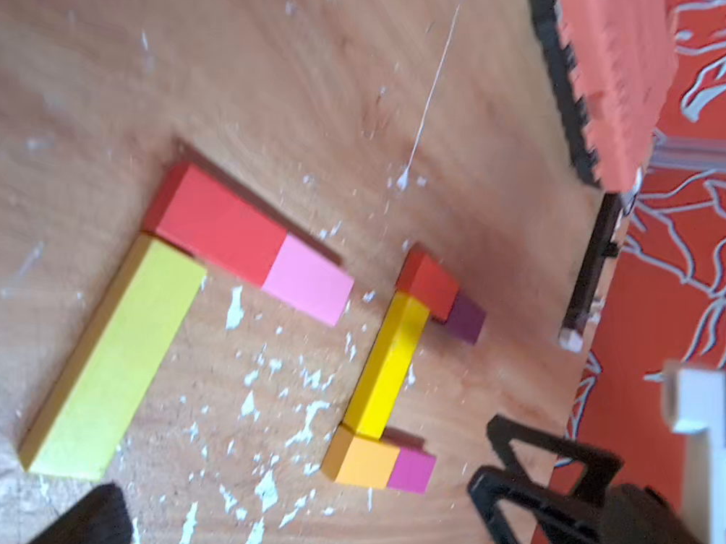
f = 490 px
Q1. What distance is the red block at (198,215) from the camera at? A rough figure will do. Spell it out.
A1. two hundred four millimetres

Q2. What is the real-world size of the red block at (198,215) at its longest? A rough figure will do. Spell it out.
A2. sixty-one millimetres

Q3. is the long yellow block at (116,360) thinner than 20 millimetres across
Reply YES or NO.
A3. NO

Q4. I'm curious how wide the magenta block at (309,281) is. A rough figure will do. Spell it out.
A4. twenty-nine millimetres

